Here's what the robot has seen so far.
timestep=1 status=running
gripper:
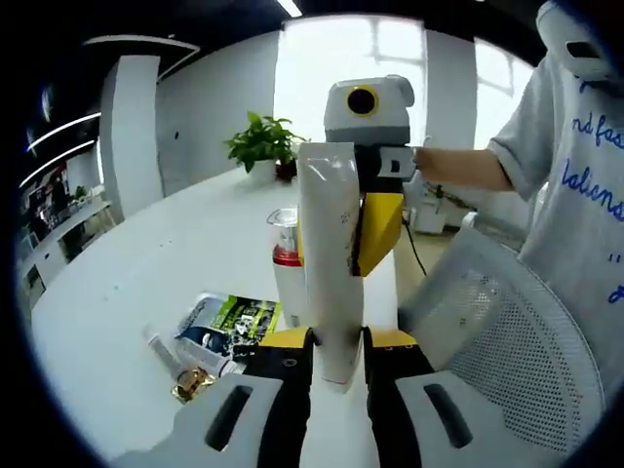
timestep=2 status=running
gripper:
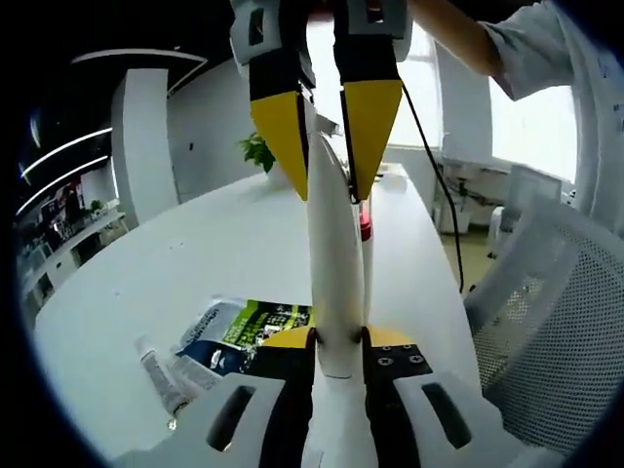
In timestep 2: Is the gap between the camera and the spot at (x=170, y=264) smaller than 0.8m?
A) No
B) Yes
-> B) Yes
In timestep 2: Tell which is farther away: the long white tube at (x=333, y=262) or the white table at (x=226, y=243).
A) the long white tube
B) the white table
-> B) the white table
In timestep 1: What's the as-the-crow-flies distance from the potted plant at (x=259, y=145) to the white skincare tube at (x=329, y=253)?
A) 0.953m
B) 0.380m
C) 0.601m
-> A) 0.953m
